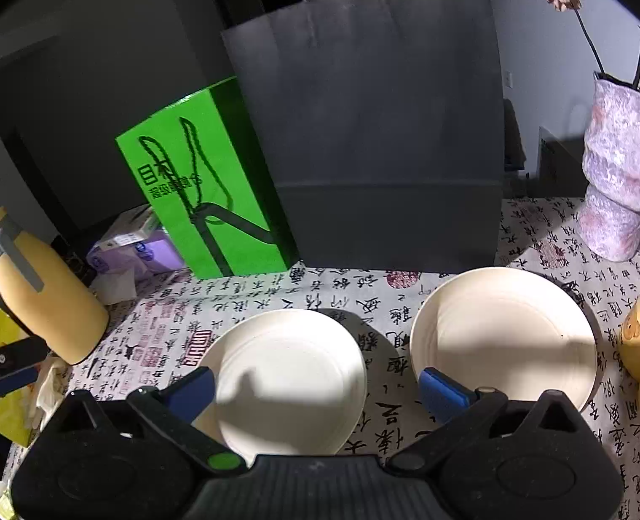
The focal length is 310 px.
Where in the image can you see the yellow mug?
(639, 341)

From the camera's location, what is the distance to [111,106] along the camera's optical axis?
2295mm

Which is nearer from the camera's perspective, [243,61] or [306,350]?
[243,61]

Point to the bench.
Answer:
(249,303)

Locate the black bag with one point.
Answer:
(380,139)

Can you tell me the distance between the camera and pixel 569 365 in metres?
0.235

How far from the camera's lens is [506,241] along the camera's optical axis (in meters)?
0.389

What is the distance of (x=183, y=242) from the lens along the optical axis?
0.464 meters

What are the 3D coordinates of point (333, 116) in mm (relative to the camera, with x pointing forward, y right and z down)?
(295, 13, -147)

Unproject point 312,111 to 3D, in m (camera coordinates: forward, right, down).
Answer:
(0.298, -0.008, -0.155)

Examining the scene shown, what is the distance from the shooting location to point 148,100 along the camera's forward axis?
7.610ft

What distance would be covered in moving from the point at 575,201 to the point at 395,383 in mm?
455

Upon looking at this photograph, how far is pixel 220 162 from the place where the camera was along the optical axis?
1.181 feet

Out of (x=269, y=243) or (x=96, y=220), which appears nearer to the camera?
(x=269, y=243)

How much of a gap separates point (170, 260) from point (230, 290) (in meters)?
0.158

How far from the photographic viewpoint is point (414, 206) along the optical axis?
1.080 ft

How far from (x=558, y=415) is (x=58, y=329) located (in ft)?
2.093

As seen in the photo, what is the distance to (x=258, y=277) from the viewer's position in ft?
1.563

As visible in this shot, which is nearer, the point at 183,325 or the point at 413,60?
the point at 413,60

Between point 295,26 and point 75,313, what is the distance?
0.556 meters
